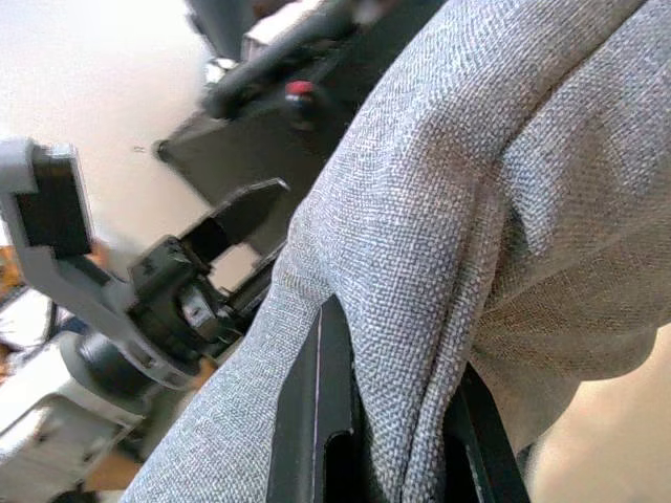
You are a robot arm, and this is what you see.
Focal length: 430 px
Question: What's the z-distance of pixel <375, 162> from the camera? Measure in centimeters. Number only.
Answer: 7.7

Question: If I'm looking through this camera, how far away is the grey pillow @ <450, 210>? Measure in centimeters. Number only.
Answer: 6.6

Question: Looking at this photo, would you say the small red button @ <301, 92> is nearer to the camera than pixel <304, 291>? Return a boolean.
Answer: false

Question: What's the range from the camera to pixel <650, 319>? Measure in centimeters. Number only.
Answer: 11.1

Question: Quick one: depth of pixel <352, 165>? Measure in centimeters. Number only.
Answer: 8.8

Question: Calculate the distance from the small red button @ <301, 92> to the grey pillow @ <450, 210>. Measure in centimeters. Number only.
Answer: 31.9

